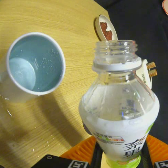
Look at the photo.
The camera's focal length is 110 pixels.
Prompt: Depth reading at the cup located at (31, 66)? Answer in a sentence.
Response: In this image, the depth of the cup located at (31, 66) is roughly 21.4 cm.

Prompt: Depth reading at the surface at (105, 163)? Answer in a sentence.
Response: In this image, the depth of the surface at (105, 163) is roughly 32.2 cm.

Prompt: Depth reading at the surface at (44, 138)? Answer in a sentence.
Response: In this image, the depth of the surface at (44, 138) is roughly 20.0 cm.

